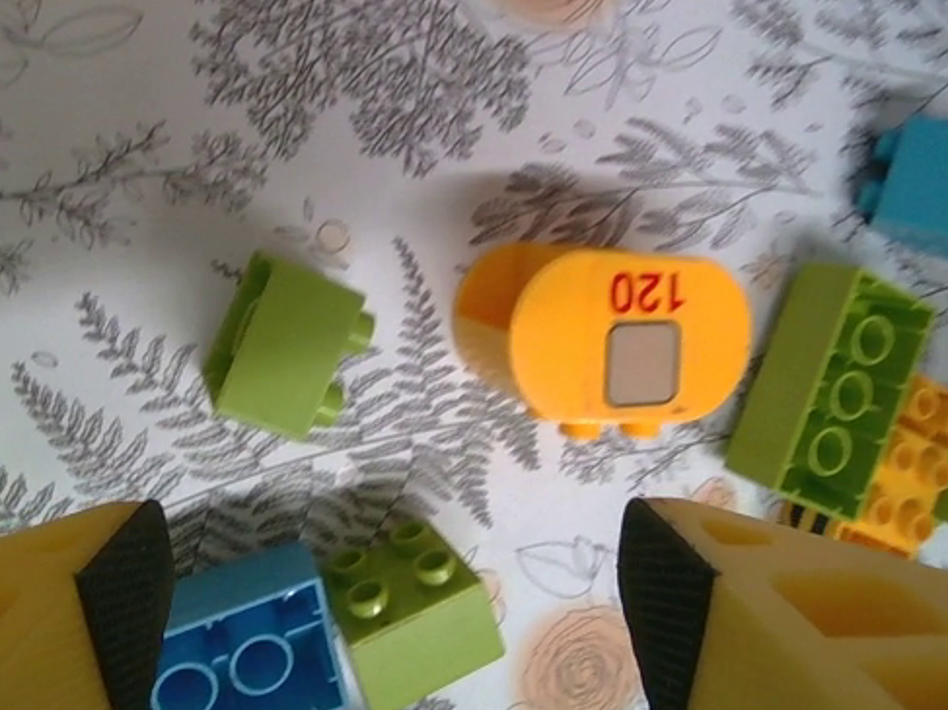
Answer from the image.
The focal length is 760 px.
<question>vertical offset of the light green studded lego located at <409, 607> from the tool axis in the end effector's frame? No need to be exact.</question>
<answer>The gripper should go 6 centimetres down.</answer>
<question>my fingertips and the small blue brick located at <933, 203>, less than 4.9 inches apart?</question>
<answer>No</answer>
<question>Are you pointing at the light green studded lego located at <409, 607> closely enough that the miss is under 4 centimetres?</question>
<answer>No</answer>
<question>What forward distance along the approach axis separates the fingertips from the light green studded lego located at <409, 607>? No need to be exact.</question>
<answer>It's 4 centimetres.</answer>
